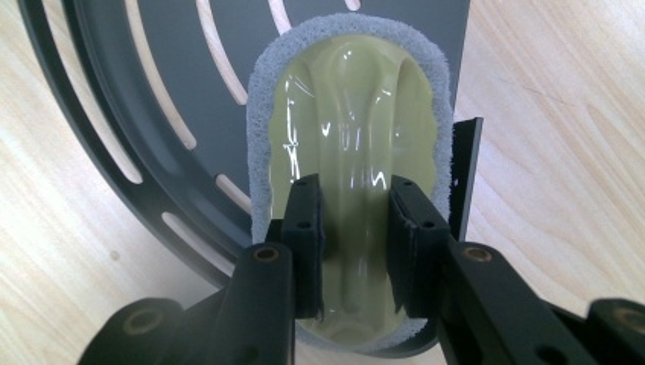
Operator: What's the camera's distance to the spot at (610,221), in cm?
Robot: About 19.1cm.
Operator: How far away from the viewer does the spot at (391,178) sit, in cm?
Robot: The camera is 10.1cm from the spot at (391,178).
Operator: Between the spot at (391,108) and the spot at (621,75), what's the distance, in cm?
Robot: About 17.2cm.
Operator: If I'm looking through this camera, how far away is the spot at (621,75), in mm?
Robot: Estimated at 179mm.
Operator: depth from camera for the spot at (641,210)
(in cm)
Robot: Maybe 18.9cm.
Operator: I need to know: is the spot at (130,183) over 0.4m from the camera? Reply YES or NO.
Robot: NO
